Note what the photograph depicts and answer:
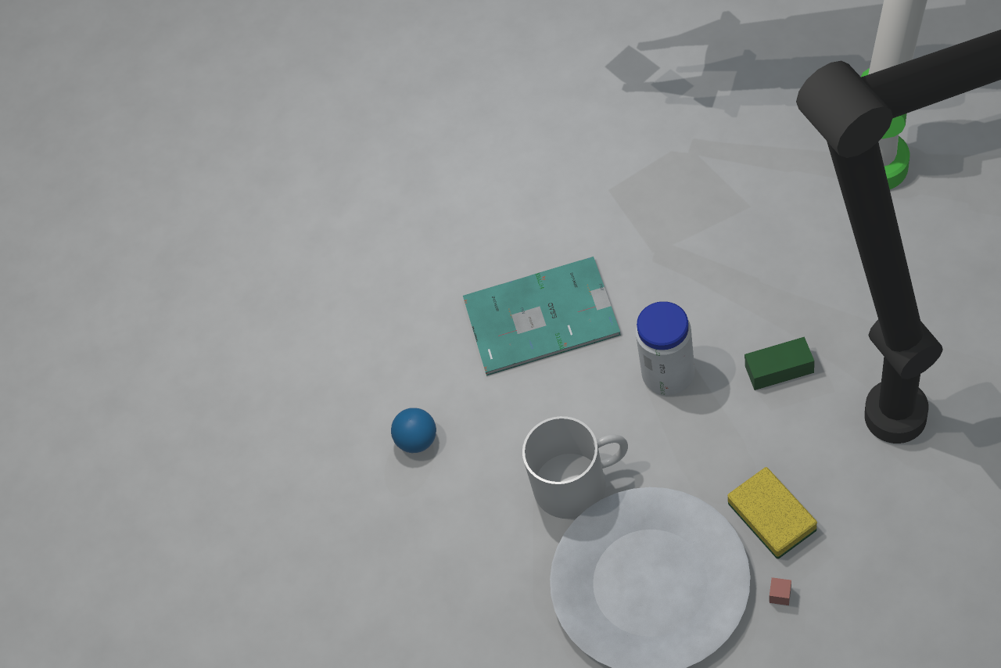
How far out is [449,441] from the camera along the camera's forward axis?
2026mm

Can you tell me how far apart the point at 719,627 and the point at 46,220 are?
3.713 ft

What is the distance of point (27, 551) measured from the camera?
2.034 meters

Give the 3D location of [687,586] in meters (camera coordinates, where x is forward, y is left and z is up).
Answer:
(1.877, -0.218, -0.294)

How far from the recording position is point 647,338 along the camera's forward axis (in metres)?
1.915

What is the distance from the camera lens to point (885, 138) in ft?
6.730

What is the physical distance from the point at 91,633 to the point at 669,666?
0.706m

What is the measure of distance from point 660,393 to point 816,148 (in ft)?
1.412

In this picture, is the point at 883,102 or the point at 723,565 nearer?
the point at 883,102

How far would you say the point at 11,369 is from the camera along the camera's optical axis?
85.91 inches

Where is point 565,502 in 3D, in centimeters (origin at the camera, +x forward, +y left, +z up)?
(190.9, -7.7, -20.0)

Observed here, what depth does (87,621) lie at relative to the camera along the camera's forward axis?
77.63 inches

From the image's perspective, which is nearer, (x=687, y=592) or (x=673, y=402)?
(x=687, y=592)

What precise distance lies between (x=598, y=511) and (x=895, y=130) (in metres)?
0.607

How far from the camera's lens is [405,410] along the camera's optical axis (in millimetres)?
2002

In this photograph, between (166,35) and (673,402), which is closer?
(673,402)

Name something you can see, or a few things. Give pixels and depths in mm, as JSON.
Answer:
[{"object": "cube", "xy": [780, 591], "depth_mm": 1838}, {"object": "ball", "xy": [413, 430], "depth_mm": 1981}]

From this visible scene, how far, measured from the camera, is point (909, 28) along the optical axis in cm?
187.0
